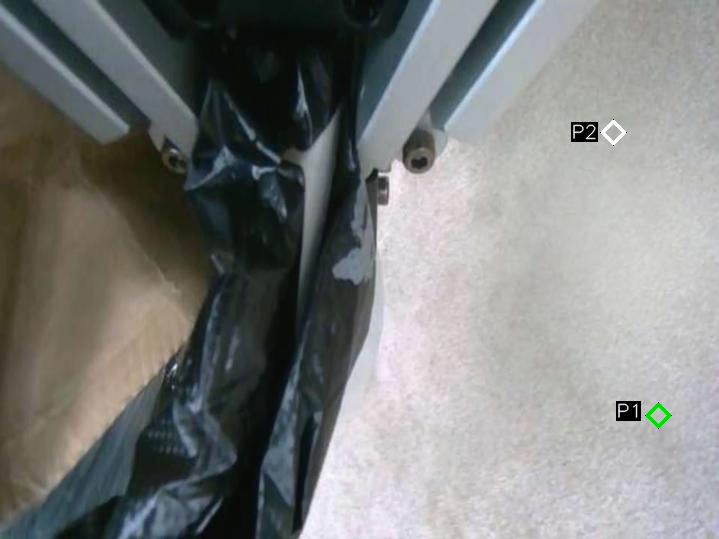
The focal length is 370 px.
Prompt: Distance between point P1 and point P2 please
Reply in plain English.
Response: I get 19.5 cm.

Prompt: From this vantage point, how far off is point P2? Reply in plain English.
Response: It's roughly 34.3 cm from the lens.

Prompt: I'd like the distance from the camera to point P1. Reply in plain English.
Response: It's about 31.4 cm away.

